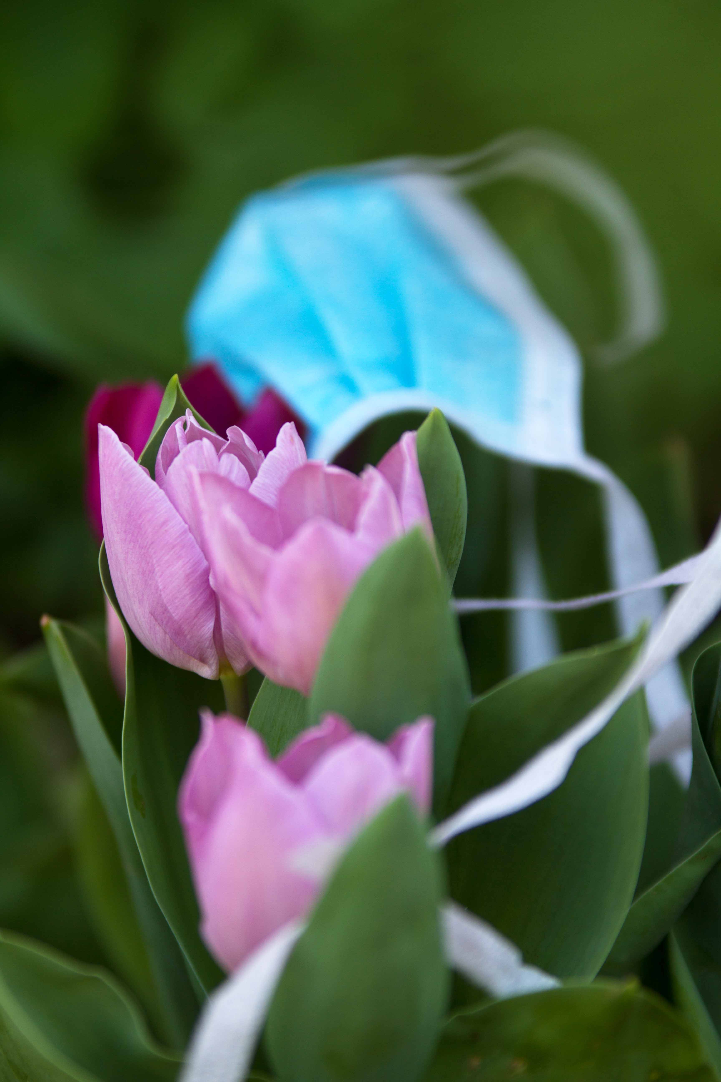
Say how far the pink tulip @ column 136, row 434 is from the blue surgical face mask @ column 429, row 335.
roughly 10.7 cm
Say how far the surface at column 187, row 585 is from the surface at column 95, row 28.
roughly 36.3 cm
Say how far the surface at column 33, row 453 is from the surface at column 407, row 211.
roughly 15.2 cm
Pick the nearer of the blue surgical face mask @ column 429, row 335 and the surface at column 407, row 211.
the blue surgical face mask @ column 429, row 335
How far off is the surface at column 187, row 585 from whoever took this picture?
roughly 19.1 cm
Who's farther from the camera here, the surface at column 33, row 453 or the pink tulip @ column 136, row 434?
the surface at column 33, row 453
